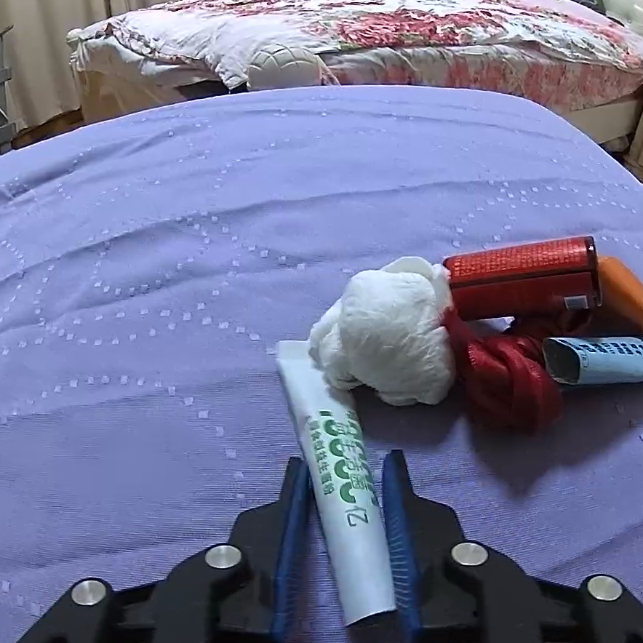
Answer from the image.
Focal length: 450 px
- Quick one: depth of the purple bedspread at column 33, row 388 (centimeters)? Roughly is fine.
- 14 centimeters
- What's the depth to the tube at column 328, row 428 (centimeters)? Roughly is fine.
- 12 centimeters
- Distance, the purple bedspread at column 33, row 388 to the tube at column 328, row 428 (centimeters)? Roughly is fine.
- 12 centimeters
